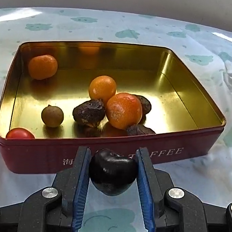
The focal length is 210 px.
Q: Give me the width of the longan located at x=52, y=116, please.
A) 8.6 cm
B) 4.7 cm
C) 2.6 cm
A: C
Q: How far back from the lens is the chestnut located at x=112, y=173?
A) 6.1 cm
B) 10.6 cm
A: B
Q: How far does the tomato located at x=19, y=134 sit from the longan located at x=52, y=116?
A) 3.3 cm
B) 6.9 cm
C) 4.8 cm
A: C
